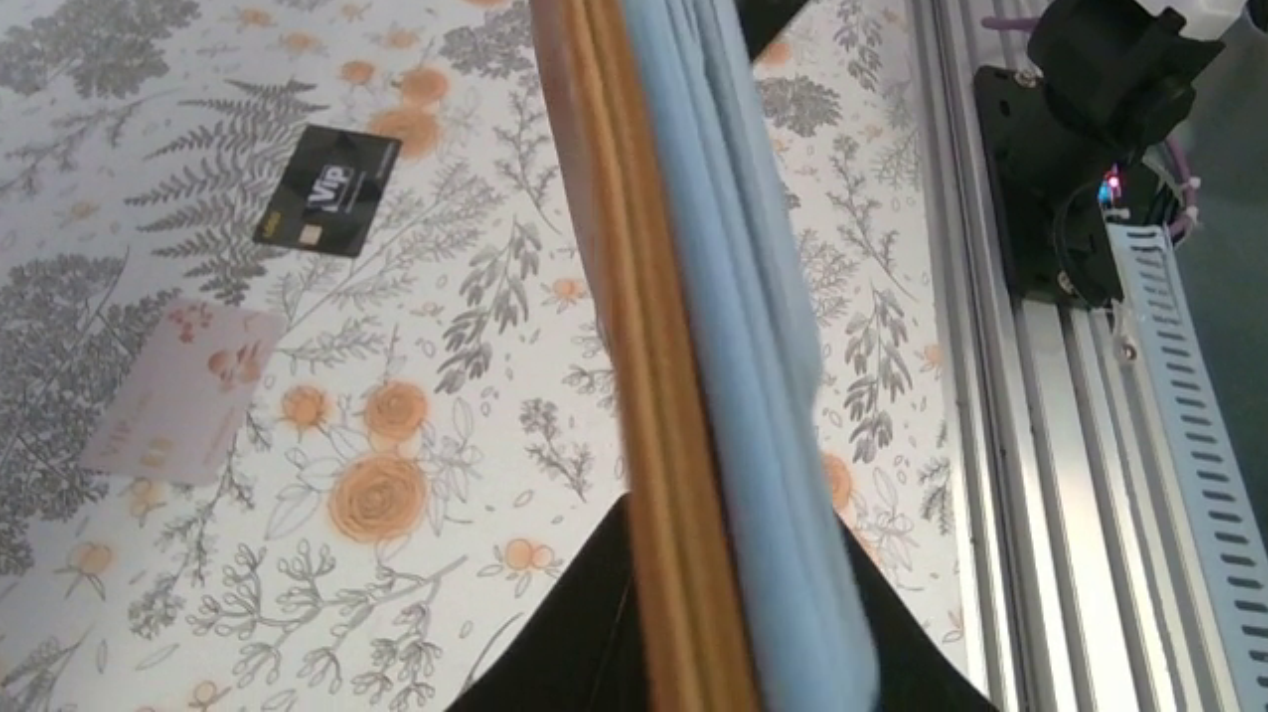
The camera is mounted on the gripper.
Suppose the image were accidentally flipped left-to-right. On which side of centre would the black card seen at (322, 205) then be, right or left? right
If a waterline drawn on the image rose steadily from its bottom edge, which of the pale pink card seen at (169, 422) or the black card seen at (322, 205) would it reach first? the pale pink card
